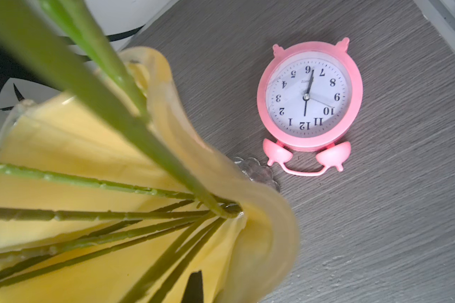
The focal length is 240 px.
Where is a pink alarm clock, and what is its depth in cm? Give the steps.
Pixel: (310, 89)
Edges: (259, 114), (360, 104)
Apparent size = sqrt((360 - 259)**2 + (114 - 104)**2) = 101 px
Actual size ~ 10.0 cm
Distance = focal length * actual size / apparent size = 240 * 10.0 / 101 = 23.8 cm
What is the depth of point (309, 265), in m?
0.271
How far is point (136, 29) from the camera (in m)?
0.400
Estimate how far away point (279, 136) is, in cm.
25.6
